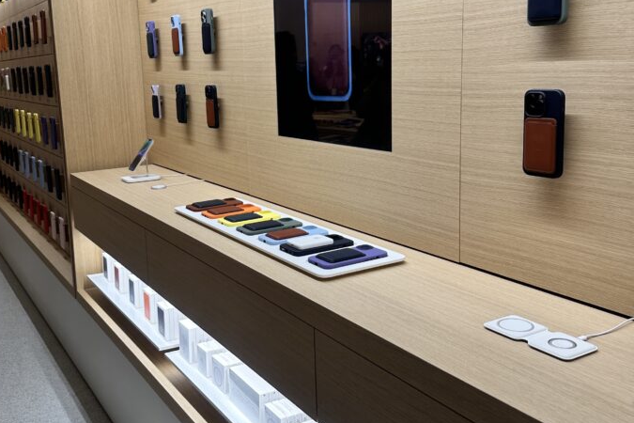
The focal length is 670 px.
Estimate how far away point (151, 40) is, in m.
2.779
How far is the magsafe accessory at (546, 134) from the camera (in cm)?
116.5
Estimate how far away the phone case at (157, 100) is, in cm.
283.2
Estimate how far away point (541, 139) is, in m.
1.157
